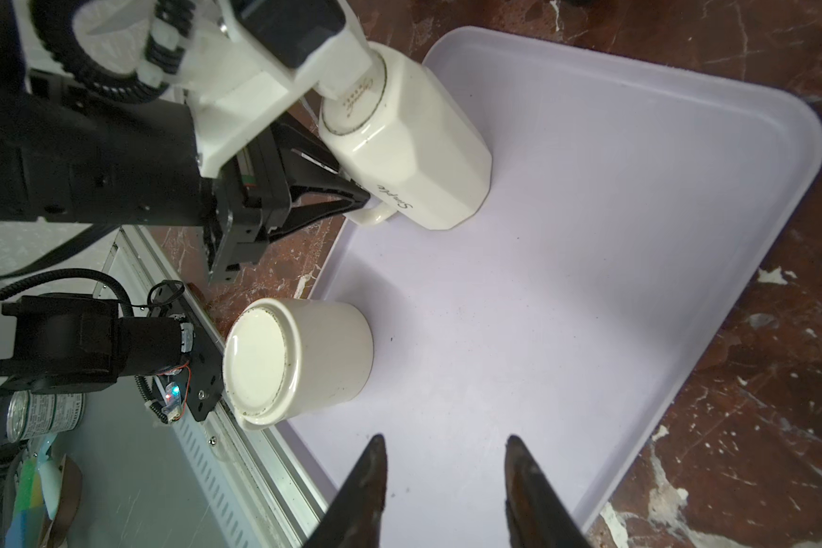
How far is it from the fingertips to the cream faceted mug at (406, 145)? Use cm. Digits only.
14

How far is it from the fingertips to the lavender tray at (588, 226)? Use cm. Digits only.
17

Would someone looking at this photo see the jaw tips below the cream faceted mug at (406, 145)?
yes

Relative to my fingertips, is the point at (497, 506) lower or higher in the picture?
lower

